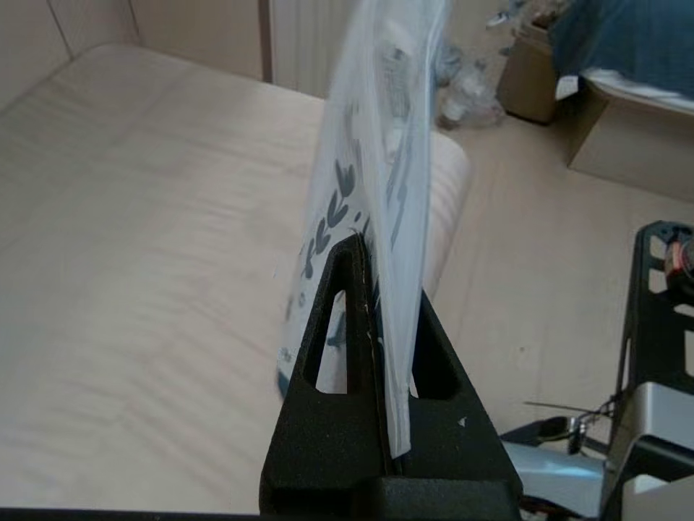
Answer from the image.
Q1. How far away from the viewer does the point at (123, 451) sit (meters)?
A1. It's roughly 0.22m from the lens.

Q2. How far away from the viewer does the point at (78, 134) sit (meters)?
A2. It's roughly 0.35m from the lens.

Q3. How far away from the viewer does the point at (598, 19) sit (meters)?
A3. It's roughly 1.23m from the lens.

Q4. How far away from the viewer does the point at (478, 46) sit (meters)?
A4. It's roughly 2.15m from the lens.

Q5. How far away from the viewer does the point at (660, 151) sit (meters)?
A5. It's roughly 1.39m from the lens.

